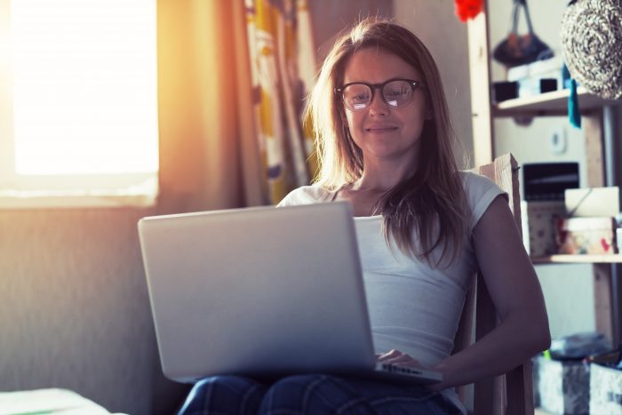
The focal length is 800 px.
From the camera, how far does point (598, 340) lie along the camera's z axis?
7.23 feet

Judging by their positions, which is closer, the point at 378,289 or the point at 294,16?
the point at 378,289

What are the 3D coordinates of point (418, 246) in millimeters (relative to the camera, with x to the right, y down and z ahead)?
(179, 65, 1324)

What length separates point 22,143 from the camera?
8.74 ft

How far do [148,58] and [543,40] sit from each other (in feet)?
4.32

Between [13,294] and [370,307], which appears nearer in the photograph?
[370,307]

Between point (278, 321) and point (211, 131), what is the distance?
1.81 m

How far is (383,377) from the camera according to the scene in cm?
103

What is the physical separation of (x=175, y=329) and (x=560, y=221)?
1.38 meters

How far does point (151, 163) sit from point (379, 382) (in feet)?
6.21

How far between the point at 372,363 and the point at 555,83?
4.62ft

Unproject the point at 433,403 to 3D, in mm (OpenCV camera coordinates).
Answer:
(169, 271, 1109)

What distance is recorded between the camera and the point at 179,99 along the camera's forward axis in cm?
272

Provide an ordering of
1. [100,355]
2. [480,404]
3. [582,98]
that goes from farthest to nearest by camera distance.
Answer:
1. [100,355]
2. [582,98]
3. [480,404]

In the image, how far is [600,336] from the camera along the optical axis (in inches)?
87.3

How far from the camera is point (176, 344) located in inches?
42.1

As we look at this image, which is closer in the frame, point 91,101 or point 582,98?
point 582,98

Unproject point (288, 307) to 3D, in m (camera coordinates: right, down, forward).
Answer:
(-0.03, 0.12, 0.98)

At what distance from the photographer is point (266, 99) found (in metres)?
2.77

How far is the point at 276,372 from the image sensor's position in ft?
3.44

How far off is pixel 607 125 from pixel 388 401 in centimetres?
164

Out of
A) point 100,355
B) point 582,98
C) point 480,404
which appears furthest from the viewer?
point 100,355

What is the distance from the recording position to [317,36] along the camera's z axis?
2.95m
